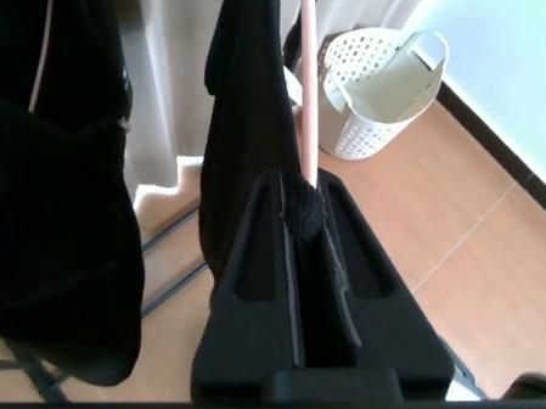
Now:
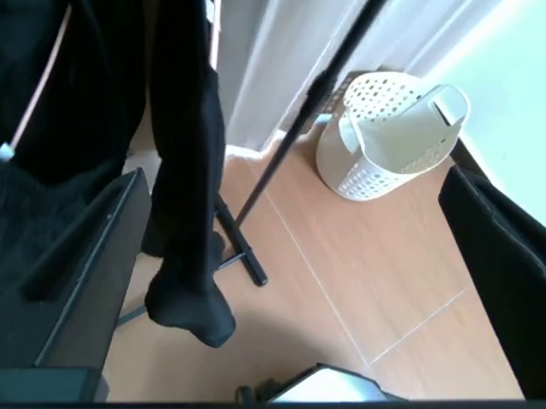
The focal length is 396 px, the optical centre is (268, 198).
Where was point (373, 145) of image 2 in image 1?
[363, 104]
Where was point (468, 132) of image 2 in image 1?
[450, 73]
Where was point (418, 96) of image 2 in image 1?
[397, 48]
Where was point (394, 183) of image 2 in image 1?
[388, 134]
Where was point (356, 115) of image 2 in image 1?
[341, 78]
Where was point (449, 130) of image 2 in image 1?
[432, 75]
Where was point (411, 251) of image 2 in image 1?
[416, 199]
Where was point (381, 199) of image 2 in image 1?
[378, 153]
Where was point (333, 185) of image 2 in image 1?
[329, 148]
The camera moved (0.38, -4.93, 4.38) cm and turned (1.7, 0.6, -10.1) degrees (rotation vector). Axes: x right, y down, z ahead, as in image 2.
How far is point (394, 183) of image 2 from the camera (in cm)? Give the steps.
Match in image 1: (388, 134)
Lens distortion: small
Corrected for the turn = (388, 134) rotated by (-1.7, -0.6, 10.1) degrees = (391, 168)
Shift in y = 168 − 183 = -15 px
Pixels from centre = 168 − 198 = -30 px
Depth = (focal length × move down − pixels from centre × move ahead) / shift = (396 × (-4.93) − (-30) × 4.38) / (-15) = (-1952.28 − (-131.4)) / (-15) = -1820.88 / (-15) = 121.4 cm
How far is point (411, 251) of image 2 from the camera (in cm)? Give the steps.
Match in image 1: (416, 199)
Lens distortion: small
Corrected for the turn = (416, 199) rotated by (-1.7, -0.6, 10.1) degrees = (408, 236)
Shift in y = 236 − 251 = -15 px
Pixels from centre = 236 − 198 = 38 px
Depth = (focal length × move down − pixels from centre × move ahead) / shift = (396 × (-4.93) − 38 × 4.38) / (-15) = (-1952.28 − 166.44) / (-15) = -2118.72 / (-15) = 141.2 cm
